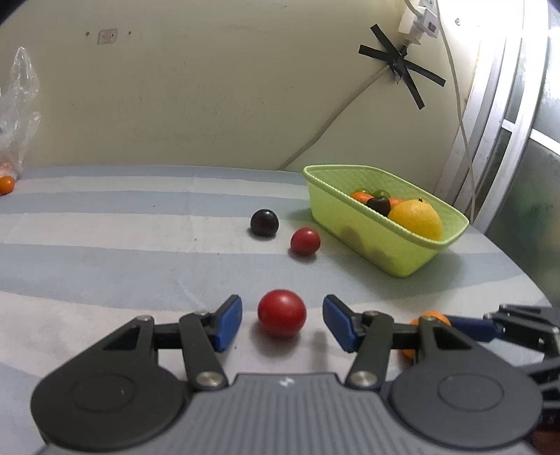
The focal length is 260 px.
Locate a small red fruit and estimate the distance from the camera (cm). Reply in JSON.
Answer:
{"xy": [305, 240], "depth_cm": 22.7}

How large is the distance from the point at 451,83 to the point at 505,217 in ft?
1.100

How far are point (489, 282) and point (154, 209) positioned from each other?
1.369 ft

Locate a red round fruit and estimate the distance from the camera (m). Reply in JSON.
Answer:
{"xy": [281, 313], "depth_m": 0.141}

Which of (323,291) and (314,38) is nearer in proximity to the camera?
(323,291)

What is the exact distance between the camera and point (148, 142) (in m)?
0.366

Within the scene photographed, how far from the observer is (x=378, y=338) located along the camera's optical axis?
3.18 inches

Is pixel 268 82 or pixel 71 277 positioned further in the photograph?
pixel 268 82

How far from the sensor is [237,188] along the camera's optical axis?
340 mm

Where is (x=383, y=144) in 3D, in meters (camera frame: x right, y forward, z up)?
(0.202, 0.490, 0.200)

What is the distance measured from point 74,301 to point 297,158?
41.6 cm

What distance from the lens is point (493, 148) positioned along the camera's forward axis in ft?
1.513

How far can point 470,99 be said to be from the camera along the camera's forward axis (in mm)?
457

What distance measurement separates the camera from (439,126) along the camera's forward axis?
0.497m

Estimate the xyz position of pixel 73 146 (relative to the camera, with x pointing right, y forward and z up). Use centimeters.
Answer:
(-36.8, 31.6, 16.4)

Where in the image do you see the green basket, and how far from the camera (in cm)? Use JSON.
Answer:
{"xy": [349, 227], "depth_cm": 24.9}

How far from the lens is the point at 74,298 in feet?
0.445

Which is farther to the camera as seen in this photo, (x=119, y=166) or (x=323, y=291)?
(x=119, y=166)

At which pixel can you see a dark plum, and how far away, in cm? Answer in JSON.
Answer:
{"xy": [265, 222], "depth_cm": 24.1}

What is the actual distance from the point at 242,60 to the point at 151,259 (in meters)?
0.334

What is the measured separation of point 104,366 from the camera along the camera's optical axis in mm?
54
